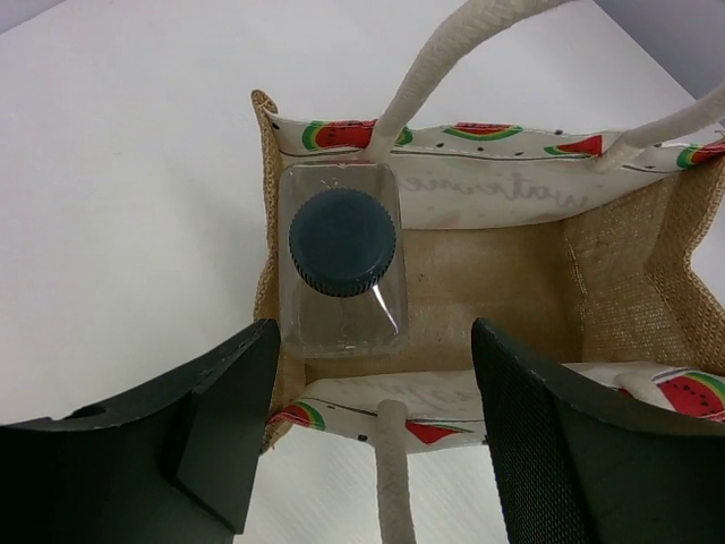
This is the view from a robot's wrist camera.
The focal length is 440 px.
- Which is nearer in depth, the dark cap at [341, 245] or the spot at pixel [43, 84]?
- the dark cap at [341, 245]
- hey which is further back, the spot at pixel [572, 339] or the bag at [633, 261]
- the spot at pixel [572, 339]
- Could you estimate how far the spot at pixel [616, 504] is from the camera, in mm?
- 60 mm
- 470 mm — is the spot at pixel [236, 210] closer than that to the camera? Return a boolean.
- true
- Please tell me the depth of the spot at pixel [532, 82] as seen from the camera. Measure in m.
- 0.377 m
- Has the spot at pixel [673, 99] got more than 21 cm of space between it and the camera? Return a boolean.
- true
